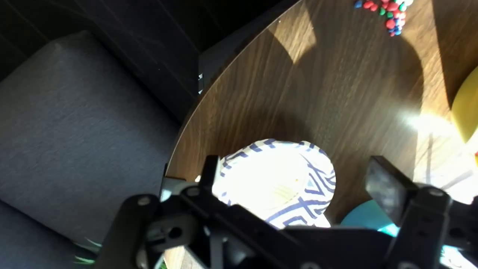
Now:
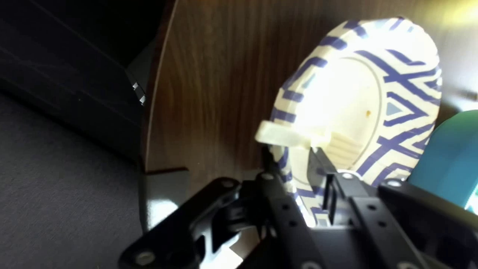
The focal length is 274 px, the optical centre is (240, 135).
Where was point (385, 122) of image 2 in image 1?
[305, 189]
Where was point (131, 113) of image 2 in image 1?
[193, 89]
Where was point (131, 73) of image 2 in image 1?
[201, 63]
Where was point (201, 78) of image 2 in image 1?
[201, 142]
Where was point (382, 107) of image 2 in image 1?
[306, 180]
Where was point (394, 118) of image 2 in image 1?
[310, 189]
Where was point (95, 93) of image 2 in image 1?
[171, 67]
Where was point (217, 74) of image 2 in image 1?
[210, 141]
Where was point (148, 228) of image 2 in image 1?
[160, 200]
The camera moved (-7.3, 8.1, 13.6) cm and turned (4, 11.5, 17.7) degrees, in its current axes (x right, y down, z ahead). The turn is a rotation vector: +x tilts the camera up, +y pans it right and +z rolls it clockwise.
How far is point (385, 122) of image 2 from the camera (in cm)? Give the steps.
Match in image 1: (305, 189)
Lens distortion: small
With the camera's turn undone = (305, 189) rotated by (-4, -11.5, -17.7) degrees = (266, 193)
Parallax in x = 266 - 385 = -119 px
Pixels from centre = 266 - 240 = 26 px
Depth = (focal length * move right - pixels from centre * move ahead) / parallax = (274 * (-7.3) - 26 * 13.6) / (-119) = (-2000.2 - 353.6) / (-119) = -2353.8 / (-119) = 19.8 cm
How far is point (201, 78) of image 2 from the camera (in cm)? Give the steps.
Match in image 1: (201, 142)
Lens distortion: small
With the camera's turn undone = (201, 142) rotated by (-4, -11.5, -17.7) degrees = (150, 183)
Parallax in y = 183 - 78 = 105 px
Pixels from centre = 183 - 135 = 48 px
Depth = (focal length * move down - pixels from centre * move ahead) / parallax = (274 * 8.1 - 48 * 13.6) / 105 = (2219.4 - 652.8) / 105 = 1566.6 / 105 = 14.9 cm
